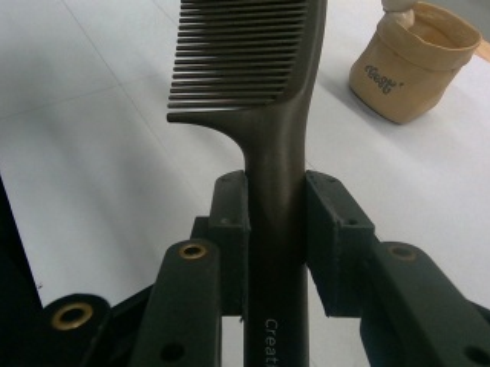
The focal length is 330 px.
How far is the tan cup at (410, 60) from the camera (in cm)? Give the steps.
True size ~ 7.2 cm
Edges: (373, 38), (448, 83)
Apparent size = sqrt((448 - 373)**2 + (83 - 38)**2) = 87 px
Depth = focal length * true size / apparent size = 330 * 7.2 / 87 = 27.3 cm
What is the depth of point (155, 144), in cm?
26.1
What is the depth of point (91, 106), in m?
0.278
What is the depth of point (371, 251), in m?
0.071
